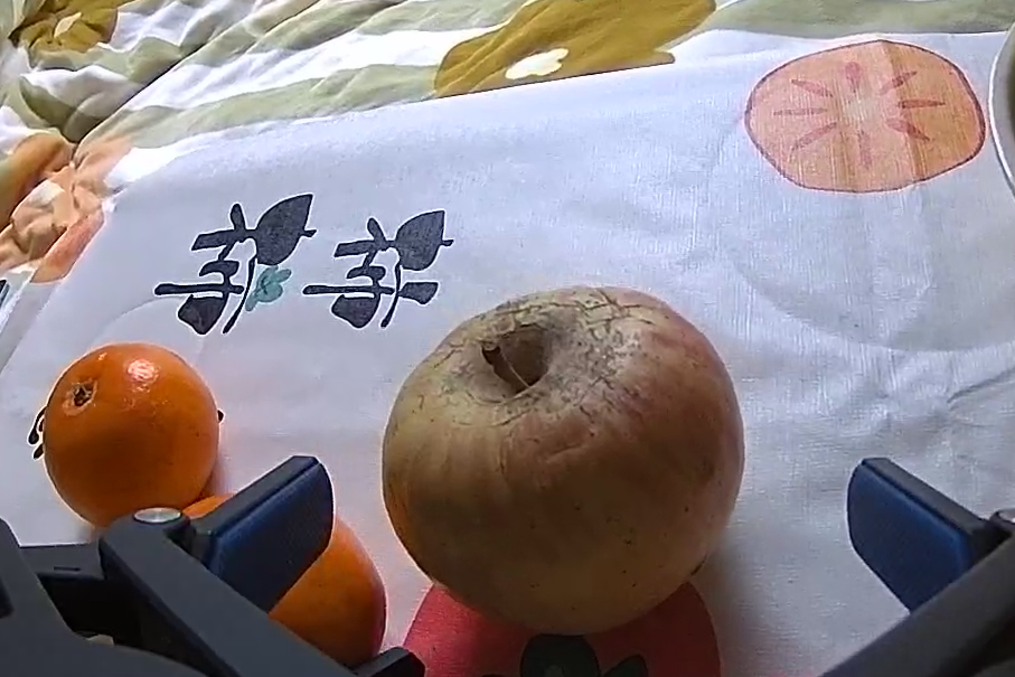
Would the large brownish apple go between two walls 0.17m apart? Yep
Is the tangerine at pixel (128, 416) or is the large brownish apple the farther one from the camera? The tangerine
